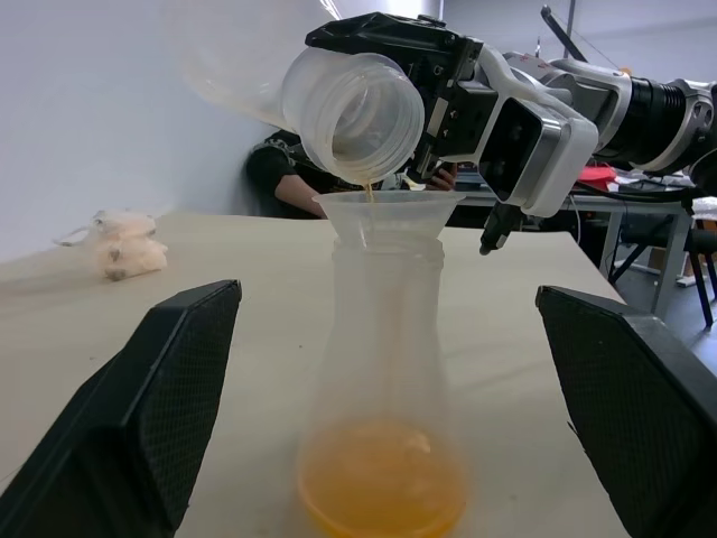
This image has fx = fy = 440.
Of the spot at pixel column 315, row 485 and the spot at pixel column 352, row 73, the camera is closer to the spot at pixel column 352, row 73.
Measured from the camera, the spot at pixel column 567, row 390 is 90 millimeters away.
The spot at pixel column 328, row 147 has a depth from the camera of 173 millimeters.
